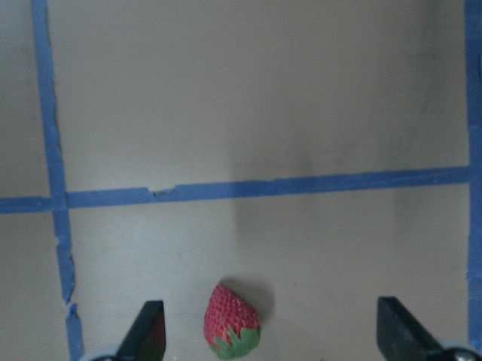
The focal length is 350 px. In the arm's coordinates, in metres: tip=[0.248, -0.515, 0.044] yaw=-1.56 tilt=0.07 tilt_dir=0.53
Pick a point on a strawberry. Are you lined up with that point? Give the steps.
Strawberry: pixel (231, 321)
Going straight down, the gripper lands at: (266, 273)
Error right in the picture: about -0.020 m
Error up in the picture: about -0.018 m
Picture right, in the arm's axes = (cos(yaw), sin(yaw)) = (cos(-1.56), sin(-1.56)) = (0.011, -1.000)
Picture up, in the arm's axes = (-sin(yaw), cos(yaw)) = (1.000, 0.011)
Move = error right * picture right + error up * picture up = -0.020 * (0.011, -1.000) + (-0.018) * (1.000, 0.011) = (-0.018, 0.020) m
Goal = tip + move = (0.248, -0.515) + (-0.018, 0.020) = (0.230, -0.495) m
Length of the move = sqrt((-0.018)^2 + 0.020^2) = 0.027 m
Lined up (within 0.02 m)? 0.027 >= 0.02, so no
